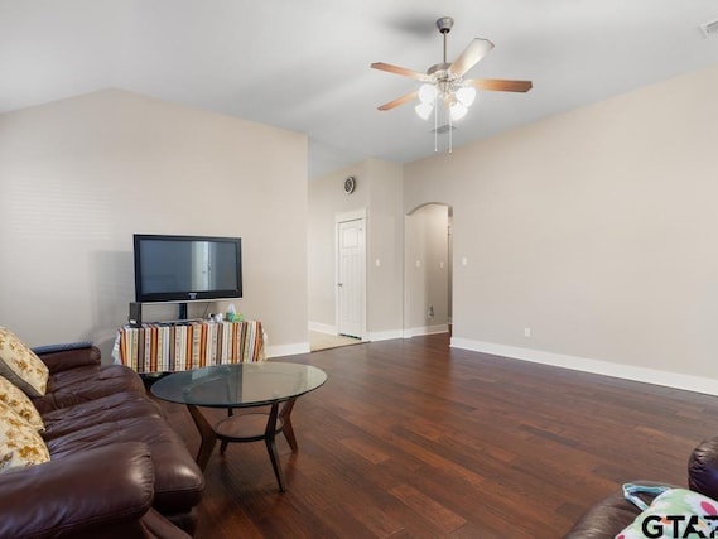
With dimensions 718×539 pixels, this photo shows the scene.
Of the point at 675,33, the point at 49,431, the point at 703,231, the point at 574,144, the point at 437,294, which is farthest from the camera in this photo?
the point at 437,294

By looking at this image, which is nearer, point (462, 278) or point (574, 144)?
point (574, 144)

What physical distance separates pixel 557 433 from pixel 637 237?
2511mm

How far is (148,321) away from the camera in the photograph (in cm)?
411

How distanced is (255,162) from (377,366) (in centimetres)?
301

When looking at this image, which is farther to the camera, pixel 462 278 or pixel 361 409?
pixel 462 278

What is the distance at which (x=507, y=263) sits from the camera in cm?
508

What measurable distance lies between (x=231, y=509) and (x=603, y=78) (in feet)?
15.3

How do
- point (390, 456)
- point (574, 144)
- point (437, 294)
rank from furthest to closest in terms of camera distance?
point (437, 294) → point (574, 144) → point (390, 456)

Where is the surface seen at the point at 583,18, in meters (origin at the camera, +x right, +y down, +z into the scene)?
(1.64, -1.84, 2.71)

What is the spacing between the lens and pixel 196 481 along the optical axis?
1.29 meters

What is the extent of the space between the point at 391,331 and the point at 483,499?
177 inches

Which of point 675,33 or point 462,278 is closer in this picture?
point 675,33

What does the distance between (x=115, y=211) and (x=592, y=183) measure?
527 centimetres

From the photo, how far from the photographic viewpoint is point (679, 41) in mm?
3033

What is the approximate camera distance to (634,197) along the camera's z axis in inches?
155

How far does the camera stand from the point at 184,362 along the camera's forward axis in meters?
3.86

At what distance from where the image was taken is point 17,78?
3113 mm

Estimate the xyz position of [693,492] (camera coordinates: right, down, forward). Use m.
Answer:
(0.91, 0.60, 1.00)

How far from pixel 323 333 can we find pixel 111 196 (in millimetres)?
4158

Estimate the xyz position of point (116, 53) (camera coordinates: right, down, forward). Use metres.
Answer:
(-2.06, -1.83, 3.20)

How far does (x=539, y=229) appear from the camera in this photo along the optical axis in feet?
15.6

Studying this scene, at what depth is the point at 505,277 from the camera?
16.7ft
